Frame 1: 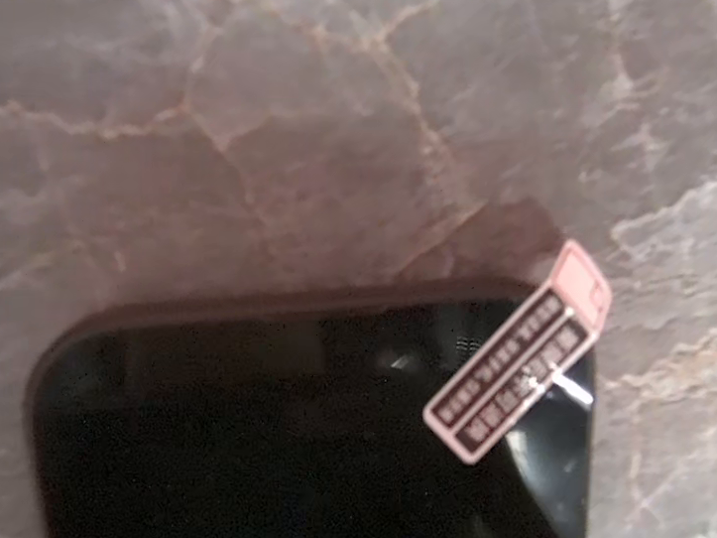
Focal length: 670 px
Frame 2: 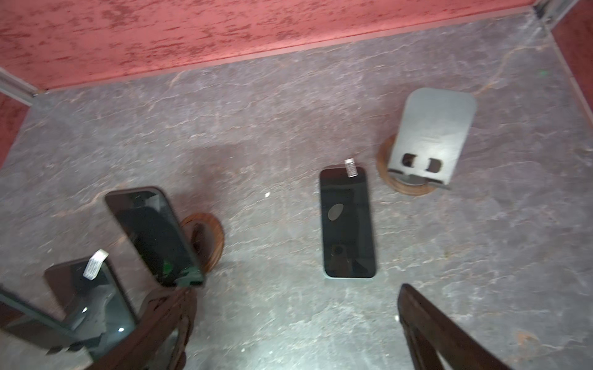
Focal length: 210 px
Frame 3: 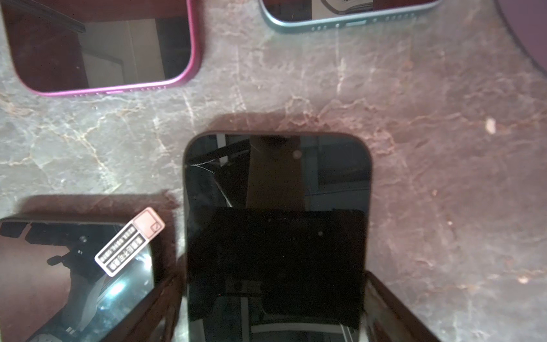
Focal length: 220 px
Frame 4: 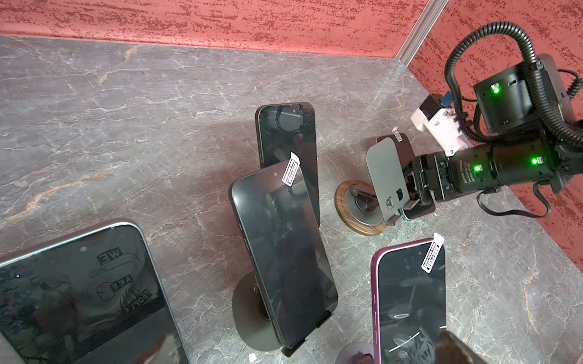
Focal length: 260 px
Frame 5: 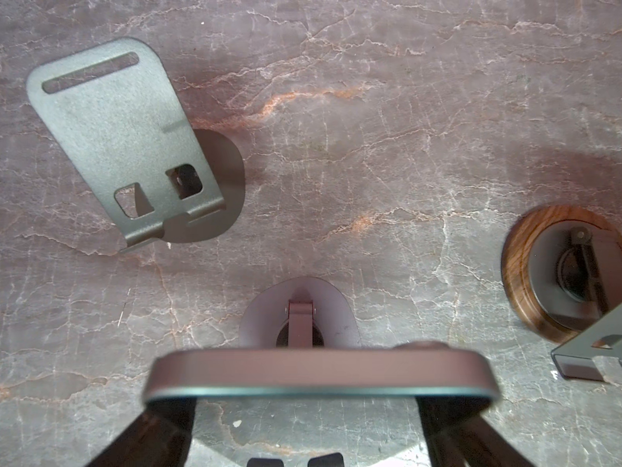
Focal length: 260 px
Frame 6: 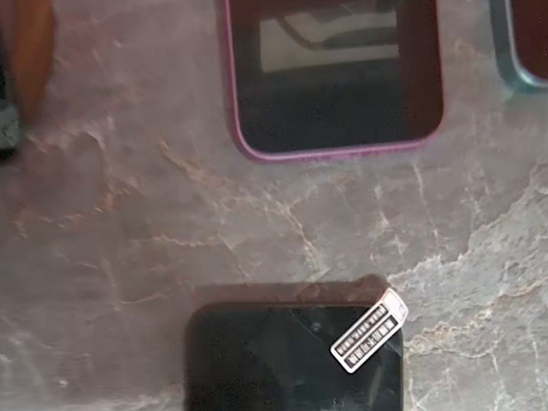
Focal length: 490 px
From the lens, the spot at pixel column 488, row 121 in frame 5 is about 0.21m away.
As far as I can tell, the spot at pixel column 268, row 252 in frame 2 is 0.31m from the camera.
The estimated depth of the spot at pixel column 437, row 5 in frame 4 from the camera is 0.70m.
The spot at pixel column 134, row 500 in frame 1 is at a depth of 0.08m.
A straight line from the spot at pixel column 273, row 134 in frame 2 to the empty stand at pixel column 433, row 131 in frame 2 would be 0.24m long.
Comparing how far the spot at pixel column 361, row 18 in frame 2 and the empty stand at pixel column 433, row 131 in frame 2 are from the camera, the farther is the spot at pixel column 361, row 18 in frame 2.
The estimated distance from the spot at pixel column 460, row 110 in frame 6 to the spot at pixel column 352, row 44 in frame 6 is 0.05m.
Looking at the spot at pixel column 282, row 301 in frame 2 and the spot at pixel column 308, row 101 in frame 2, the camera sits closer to the spot at pixel column 282, row 301 in frame 2.
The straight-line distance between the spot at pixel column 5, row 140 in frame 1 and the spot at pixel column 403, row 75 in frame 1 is 0.05m.
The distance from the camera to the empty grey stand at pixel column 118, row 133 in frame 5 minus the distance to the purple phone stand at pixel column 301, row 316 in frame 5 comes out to -0.05m.
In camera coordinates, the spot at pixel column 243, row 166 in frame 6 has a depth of 0.18m.
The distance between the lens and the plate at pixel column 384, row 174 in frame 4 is 0.33m.
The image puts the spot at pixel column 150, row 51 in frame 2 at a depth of 0.47m.
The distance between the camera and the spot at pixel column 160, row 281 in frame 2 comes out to 0.29m.
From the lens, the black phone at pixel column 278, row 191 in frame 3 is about 0.09m away.
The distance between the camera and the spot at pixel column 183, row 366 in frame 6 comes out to 0.16m.
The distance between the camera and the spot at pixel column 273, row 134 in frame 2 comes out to 0.37m.
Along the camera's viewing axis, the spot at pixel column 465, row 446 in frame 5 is 0.07m out.
